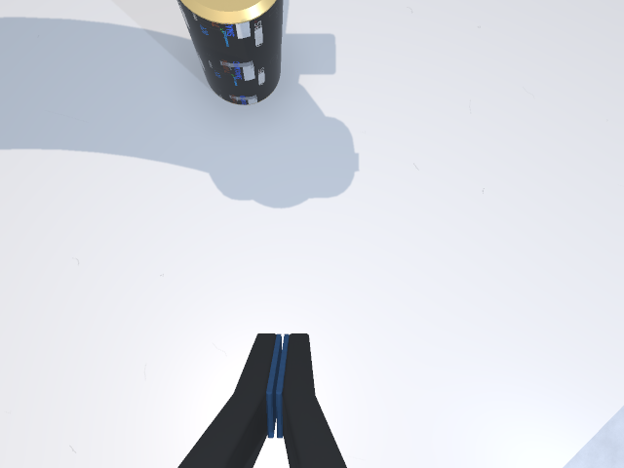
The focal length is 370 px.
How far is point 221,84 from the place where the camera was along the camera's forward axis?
290 millimetres

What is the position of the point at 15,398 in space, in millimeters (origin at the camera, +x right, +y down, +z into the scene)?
(-235, 130, 294)

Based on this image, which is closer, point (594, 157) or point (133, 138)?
point (133, 138)

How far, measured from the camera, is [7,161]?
0.998 feet

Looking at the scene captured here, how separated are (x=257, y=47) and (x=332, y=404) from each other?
285 mm

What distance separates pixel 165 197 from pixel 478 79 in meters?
0.308

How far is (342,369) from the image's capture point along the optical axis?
1.056 feet

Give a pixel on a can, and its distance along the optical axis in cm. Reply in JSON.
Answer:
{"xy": [237, 45], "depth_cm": 23.3}

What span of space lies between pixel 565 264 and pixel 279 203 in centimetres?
27.5

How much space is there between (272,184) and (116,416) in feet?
0.754

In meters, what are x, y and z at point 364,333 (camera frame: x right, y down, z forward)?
(0.046, 0.088, 0.326)

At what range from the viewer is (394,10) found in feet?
1.142

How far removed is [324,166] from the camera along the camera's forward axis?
0.332m

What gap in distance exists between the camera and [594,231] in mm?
355

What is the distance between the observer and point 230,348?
0.313 metres

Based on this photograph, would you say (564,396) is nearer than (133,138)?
No

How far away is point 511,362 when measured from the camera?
0.338 metres
